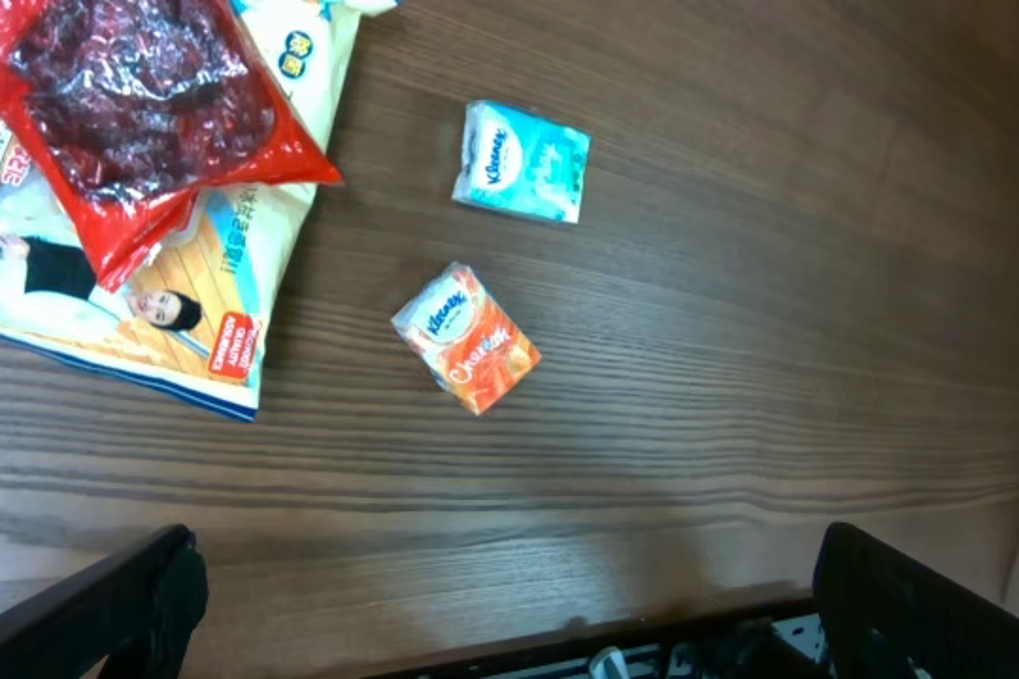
Q1. Treated as a south-up map, would the red pouch at [129, 87] lie to the north of the orange Kleenex pack at [453, 323]?
Options: no | yes
A1. no

Q2. Does nudging the orange Kleenex pack at [453, 323] on its right side, as the camera sees it, move it farther or closer, relative to the red pouch at [129, 87]?
Options: closer | farther
A2. closer

Q3. Would moving the red pouch at [129, 87] leftward in the camera view bring it horizontally closer to the orange Kleenex pack at [453, 323]?
Options: no | yes
A3. no

